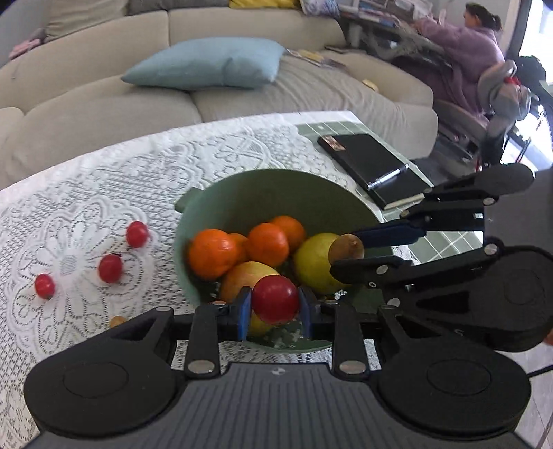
Prompt: Which is at a greater distance from the camera, pixel (260, 215) or pixel (68, 137)?
A. pixel (68, 137)
B. pixel (260, 215)
Response: A

Prompt: Report the depth value at pixel (135, 154).
A. 1683 millimetres
B. 831 millimetres
C. 410 millimetres
D. 3410 millimetres
Response: C

Prompt: Length of the straight line joining pixel (317, 22) and pixel (135, 154)?
A. 1288 millimetres
B. 853 millimetres
Response: A

Prompt: Estimate how far from the lens pixel (148, 122) is.
A. 233 millimetres
B. 50 millimetres
C. 502 millimetres
D. 108 millimetres
Response: C

Prompt: From this vantage point, how far off is pixel (371, 151)?
A. 481 millimetres
B. 971 millimetres
Response: A

Prompt: Depth to pixel (317, 22), please.
A. 1780 millimetres
B. 1062 millimetres
Response: B

Prompt: What's the range from the camera to pixel (101, 240)?
A. 284 millimetres
B. 453 millimetres
Response: A

Prompt: What distance separates pixel (101, 240) from pixel (148, 122)?
A. 346 millimetres
B. 723 millimetres
Response: A

